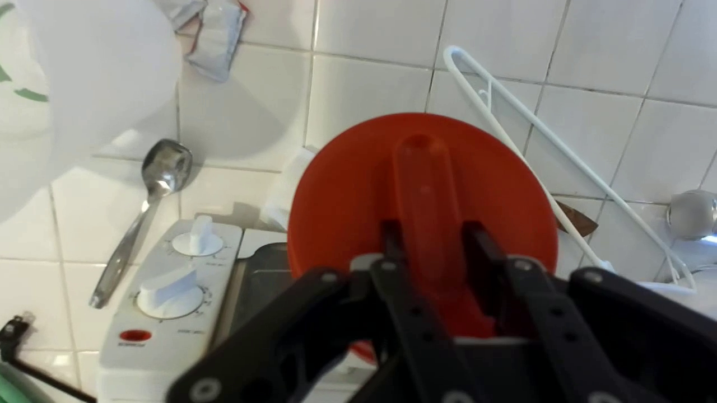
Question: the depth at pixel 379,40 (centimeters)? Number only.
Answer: 35.9

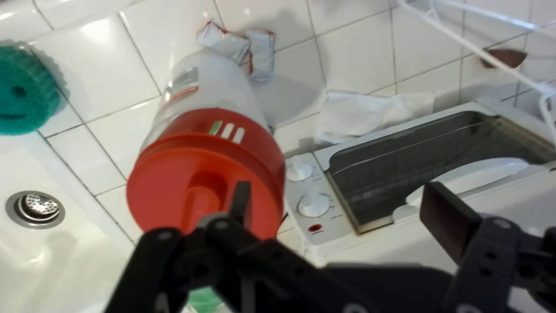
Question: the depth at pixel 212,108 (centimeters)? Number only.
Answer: 23.2

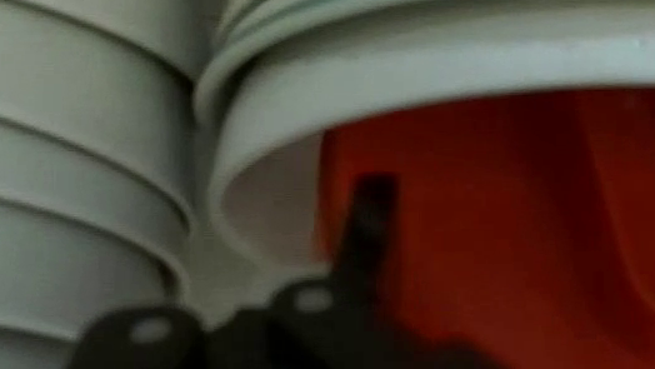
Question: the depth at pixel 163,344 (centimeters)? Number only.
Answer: 11.1

